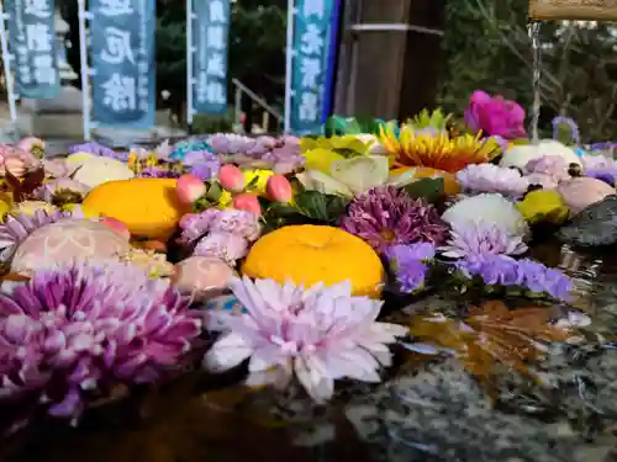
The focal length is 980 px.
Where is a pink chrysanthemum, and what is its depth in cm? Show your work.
Pixel: (304, 336)
Edge pixels: (227, 332), (402, 334)
Size in the image = sqrt((402 - 227)**2 + (334 - 332)**2) = 175 px
Actual size ~ 7.0 cm
Depth = focal length * actual size / size in the image = 980 * 7.0 / 175 = 39.2 cm
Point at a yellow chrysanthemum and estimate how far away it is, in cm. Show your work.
Pixel: (437, 149)
Edge pixels: (380, 141), (499, 153)
Size in the image = sqrt((499 - 380)**2 + (153 - 141)**2) = 120 px
Actual size ~ 7.7 cm
Depth = focal length * actual size / size in the image = 980 * 7.7 / 120 = 62.9 cm
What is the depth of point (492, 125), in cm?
81.9
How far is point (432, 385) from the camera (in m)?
0.39
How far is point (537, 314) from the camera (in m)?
0.45
